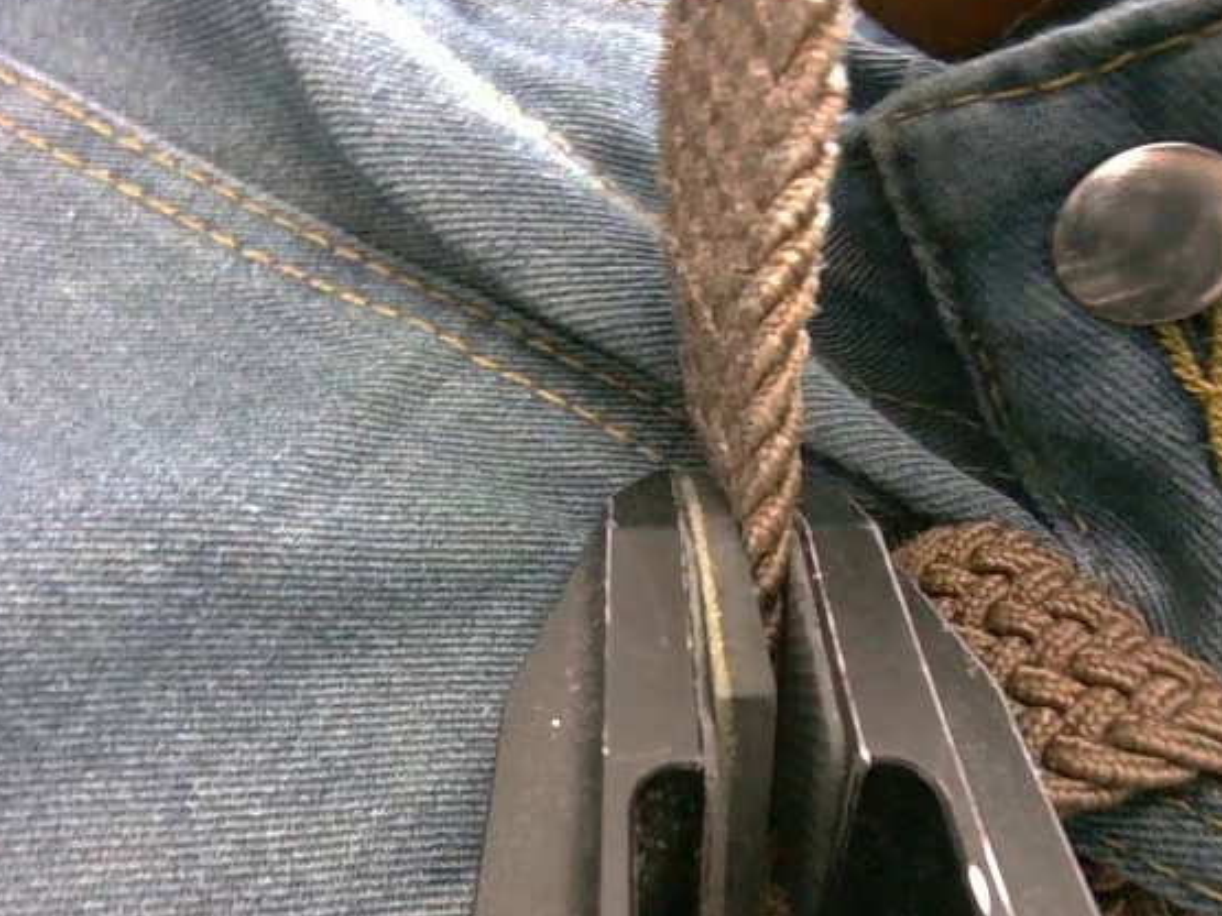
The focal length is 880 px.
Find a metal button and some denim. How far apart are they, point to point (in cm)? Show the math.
Metal button: pixel (1159, 232), depth ≈ 8.0 cm
Denim: pixel (322, 320), depth ≈ 10.0 cm
Difference in the image plane ≈ 8.5 cm
Depth difference = 10.0 - 8.0 = 2.0 cm
Distance = sqrt(difference in the image plane^2 + depth difference^2) = sqrt(8.5^2 + 2.0^2) = 8.7 cm
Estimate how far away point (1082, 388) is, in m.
0.088
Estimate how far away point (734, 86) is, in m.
0.068
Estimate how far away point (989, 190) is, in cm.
8.9
